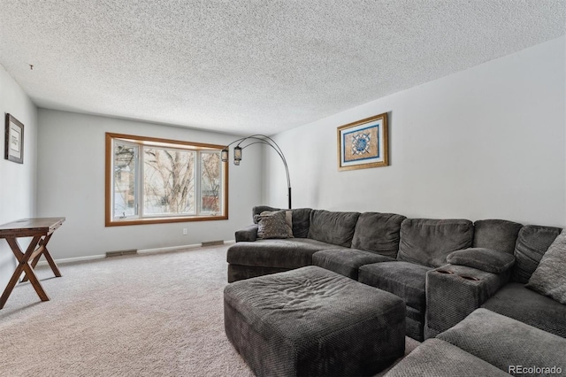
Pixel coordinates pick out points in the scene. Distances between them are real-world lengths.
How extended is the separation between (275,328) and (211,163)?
14.9 feet

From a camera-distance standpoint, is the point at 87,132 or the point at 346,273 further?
the point at 87,132

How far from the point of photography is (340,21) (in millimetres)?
1895

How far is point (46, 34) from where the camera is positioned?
206cm

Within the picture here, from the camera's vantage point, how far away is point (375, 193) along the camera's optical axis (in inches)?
135

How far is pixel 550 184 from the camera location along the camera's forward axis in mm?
2064

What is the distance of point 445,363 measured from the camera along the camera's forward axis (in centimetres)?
98

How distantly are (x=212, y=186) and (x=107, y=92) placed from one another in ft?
8.64

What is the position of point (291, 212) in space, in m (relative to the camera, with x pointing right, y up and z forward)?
(0.13, -0.38, 4.03)

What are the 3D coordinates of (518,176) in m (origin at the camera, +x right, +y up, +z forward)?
(2.02, 0.10, 2.23)

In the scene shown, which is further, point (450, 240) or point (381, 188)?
point (381, 188)

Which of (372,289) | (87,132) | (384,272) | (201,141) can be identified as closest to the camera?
(372,289)

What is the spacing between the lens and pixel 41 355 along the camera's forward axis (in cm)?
174

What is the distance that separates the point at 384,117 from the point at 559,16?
165 cm

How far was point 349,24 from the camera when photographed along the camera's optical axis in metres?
1.92

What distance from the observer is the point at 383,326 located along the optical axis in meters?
1.52

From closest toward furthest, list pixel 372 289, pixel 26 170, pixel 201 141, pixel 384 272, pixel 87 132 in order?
pixel 372 289, pixel 384 272, pixel 26 170, pixel 87 132, pixel 201 141

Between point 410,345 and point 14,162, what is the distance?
4348mm

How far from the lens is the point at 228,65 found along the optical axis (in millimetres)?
2529

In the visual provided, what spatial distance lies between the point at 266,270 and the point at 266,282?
117 centimetres

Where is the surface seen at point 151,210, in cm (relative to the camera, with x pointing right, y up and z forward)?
(-246, -41, 488)

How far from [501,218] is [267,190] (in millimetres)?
4058

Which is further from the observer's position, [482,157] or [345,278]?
[482,157]
